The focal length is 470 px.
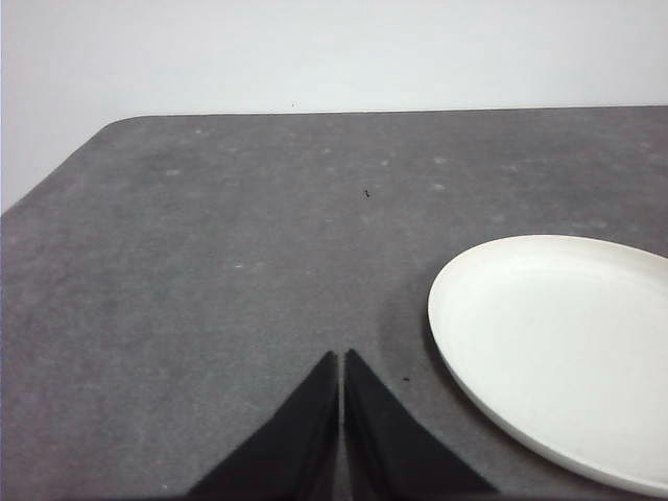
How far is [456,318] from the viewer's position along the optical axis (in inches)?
11.93

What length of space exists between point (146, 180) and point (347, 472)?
0.39 m

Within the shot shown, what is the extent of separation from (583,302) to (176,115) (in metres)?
0.60

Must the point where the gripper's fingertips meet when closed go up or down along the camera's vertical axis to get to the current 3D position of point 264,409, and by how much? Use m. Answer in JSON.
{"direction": "down", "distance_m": 0.055}

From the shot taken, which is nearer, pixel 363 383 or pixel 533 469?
pixel 363 383

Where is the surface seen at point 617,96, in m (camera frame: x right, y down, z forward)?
(0.420, -0.236, 0.726)

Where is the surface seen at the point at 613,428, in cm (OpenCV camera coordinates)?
(13.7, 9.0, 24.1)

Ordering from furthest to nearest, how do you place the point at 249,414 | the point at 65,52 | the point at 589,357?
the point at 65,52 > the point at 589,357 > the point at 249,414

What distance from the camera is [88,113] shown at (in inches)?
26.59

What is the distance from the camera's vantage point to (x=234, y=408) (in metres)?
0.25

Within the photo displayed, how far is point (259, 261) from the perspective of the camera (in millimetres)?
374

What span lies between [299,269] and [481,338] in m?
0.14

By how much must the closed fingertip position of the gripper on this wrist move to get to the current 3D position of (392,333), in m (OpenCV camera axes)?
(0.032, 0.024, 0.183)

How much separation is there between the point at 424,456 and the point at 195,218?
391mm

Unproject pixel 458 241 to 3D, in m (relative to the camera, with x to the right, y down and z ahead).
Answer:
(0.099, -0.008, 0.401)

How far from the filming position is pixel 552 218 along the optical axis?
0.43 meters

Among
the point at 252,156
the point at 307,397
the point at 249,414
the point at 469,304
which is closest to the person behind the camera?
the point at 307,397

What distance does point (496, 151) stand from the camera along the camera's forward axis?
22.63 inches

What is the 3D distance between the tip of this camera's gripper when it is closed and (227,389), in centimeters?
16.3

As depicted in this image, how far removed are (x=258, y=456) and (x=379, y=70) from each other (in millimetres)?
673

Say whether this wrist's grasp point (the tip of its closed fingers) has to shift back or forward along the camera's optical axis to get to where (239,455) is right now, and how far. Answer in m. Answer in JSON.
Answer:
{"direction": "back", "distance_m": 0.047}

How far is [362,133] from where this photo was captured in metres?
0.64

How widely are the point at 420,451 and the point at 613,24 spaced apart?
78.4 centimetres

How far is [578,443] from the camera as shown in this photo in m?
0.23

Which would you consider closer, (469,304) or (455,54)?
(469,304)

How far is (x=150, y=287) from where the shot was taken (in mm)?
345

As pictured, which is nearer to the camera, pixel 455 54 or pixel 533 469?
pixel 533 469
